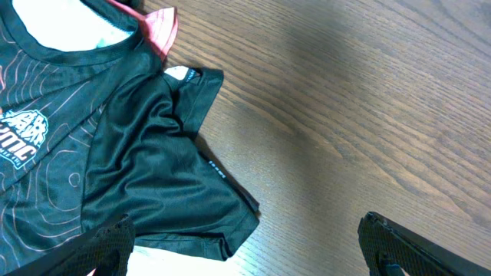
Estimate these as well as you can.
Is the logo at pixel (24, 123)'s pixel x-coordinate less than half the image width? yes
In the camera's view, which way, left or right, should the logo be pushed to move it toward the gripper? right
